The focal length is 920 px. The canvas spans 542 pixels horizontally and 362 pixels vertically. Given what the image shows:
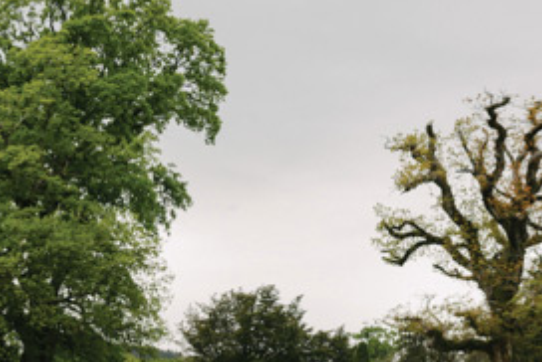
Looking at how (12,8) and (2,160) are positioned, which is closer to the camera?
(2,160)

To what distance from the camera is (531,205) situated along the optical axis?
39772 mm

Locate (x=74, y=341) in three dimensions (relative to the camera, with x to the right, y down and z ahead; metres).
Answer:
(-7.12, 5.82, 32.74)

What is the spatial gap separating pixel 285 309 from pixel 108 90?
38.4 feet

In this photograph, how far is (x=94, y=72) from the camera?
3299 cm

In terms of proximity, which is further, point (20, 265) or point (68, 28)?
point (68, 28)

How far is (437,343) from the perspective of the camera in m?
39.1

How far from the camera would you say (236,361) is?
3623 cm

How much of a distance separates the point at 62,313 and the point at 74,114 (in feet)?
23.9

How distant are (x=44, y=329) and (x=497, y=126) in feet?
69.3

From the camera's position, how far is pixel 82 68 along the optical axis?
3249 cm

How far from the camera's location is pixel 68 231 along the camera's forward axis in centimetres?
2942

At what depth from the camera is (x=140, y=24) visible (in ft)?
119

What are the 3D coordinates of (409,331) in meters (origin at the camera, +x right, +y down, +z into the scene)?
(5.62, 6.16, 38.15)

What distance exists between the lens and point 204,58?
124ft

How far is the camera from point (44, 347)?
1299 inches

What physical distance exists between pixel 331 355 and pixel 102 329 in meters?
10.4

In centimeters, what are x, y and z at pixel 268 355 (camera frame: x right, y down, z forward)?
(-13, 693, 3649)

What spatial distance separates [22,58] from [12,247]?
24.8 feet

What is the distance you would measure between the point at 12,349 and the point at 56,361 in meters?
6.08
